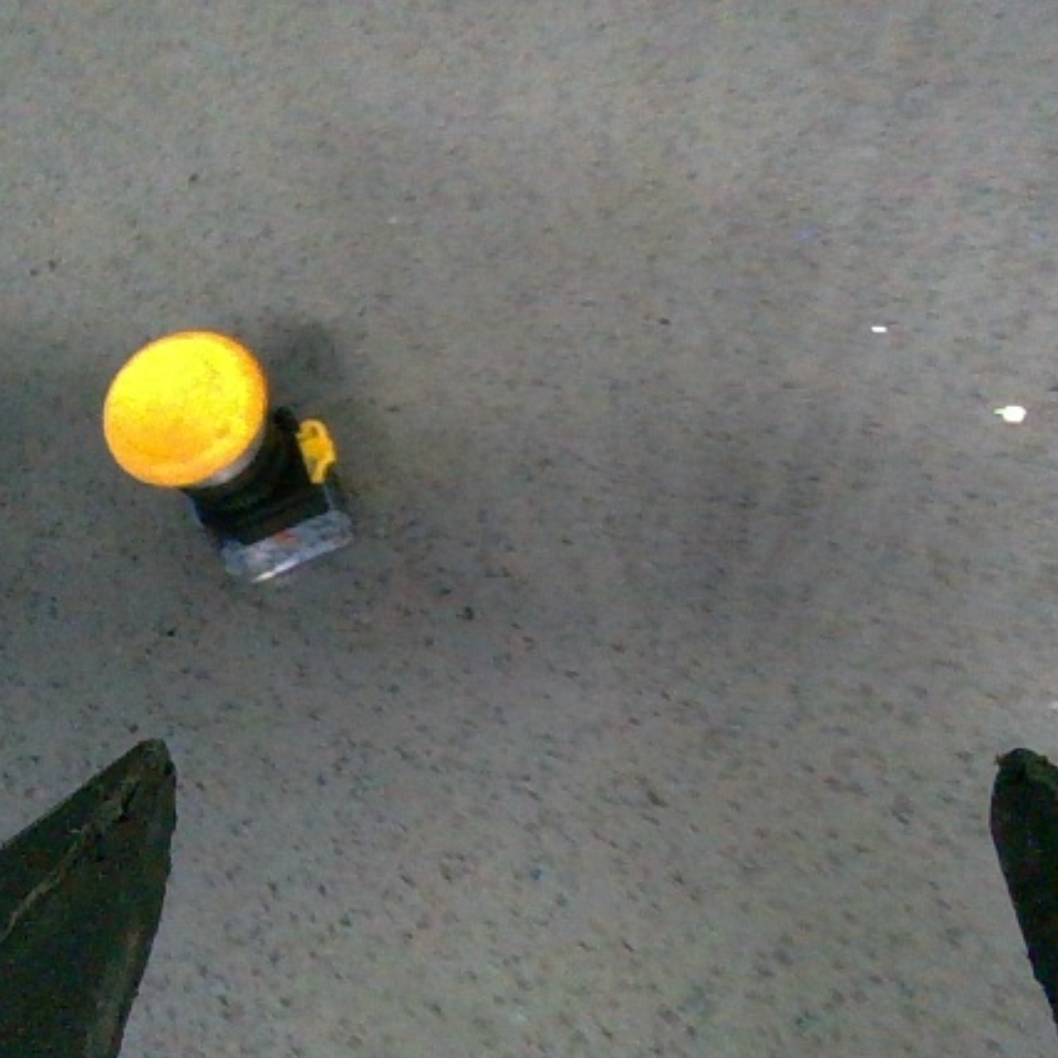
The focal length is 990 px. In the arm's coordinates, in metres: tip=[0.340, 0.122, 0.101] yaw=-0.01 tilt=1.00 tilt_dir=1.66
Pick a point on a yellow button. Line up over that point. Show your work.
Yellow button: at (187, 405)
Spot straight below the gripper: (621, 934)
Gap right in the picture ≈ -0.091 m
Gap up in the picture ≈ 0.103 m
Picture right, in the arm's axes = (cos(yaw), sin(yaw)) = (cos(-0.01), sin(-0.01)) = (1.000, -0.010)
Picture up, in the arm's axes = (-sin(yaw), cos(yaw)) = (0.010, 1.000)
Move = gap right × picture right + gap up × picture up = -0.091 × (1.000, -0.010) + 0.103 × (0.010, 1.000) = (-0.090, 0.104) m
Goal = tip + move = (0.340, 0.122) + (-0.090, 0.104) = (0.250, 0.226) m
Distance to move = √((-0.090)² + 0.104²) = 0.138 m
Lined up before moving (within 0.02 m)? 0.138 ≥ 0.02, so no
